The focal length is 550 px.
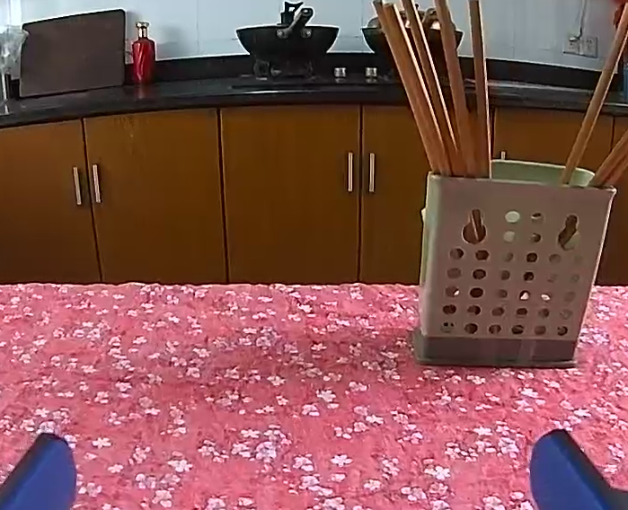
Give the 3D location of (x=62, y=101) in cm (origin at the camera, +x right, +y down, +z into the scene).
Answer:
(-75.1, -46.9, 149.7)

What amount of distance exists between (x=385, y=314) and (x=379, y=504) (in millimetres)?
220

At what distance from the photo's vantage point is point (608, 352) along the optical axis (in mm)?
398

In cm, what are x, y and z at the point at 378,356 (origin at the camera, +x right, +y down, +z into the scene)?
(4.8, 7.4, 40.1)

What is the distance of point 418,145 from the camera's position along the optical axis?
1441 millimetres

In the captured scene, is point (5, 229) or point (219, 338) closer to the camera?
point (219, 338)

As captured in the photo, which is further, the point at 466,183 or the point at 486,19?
the point at 486,19

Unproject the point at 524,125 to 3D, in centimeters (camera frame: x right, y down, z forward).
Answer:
(58.4, -36.6, 143.4)

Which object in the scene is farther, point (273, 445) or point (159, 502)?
point (273, 445)

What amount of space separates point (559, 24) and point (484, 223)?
6.326ft

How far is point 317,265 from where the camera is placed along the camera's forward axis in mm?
1539

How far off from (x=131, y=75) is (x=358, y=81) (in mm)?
831

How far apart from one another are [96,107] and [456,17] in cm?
128.6

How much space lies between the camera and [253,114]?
1.39m

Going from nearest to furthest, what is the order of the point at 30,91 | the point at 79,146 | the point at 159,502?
the point at 159,502 < the point at 79,146 < the point at 30,91

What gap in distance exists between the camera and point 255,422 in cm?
32.5

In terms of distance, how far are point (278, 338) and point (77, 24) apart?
1.75 m

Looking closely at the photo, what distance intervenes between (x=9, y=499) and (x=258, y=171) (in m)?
1.39

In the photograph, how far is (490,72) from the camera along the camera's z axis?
6.236 feet

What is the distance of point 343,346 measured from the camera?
413mm

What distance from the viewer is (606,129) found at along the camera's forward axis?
4.745 feet

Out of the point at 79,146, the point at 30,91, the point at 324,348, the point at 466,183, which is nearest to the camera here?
the point at 466,183

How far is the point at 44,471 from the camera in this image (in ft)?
0.30
